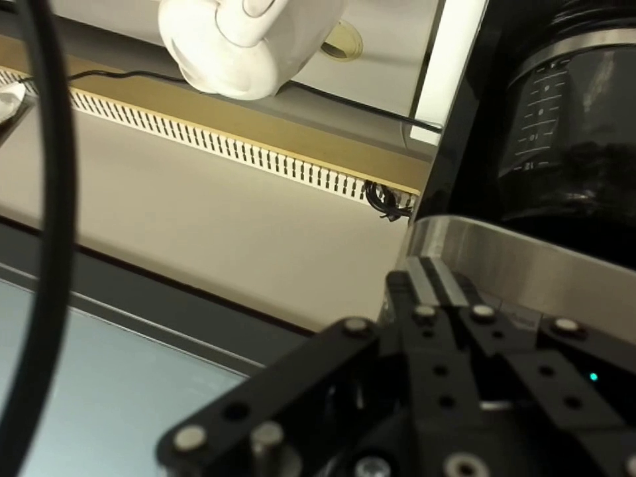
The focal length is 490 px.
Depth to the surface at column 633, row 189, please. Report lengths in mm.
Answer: about 258 mm
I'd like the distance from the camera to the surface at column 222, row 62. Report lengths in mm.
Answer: about 408 mm
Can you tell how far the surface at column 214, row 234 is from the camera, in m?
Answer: about 0.702 m
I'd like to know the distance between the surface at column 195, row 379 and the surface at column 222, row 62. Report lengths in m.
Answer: about 0.426 m
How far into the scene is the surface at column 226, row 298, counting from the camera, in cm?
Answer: about 65.9 cm
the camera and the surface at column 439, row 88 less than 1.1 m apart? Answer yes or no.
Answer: yes
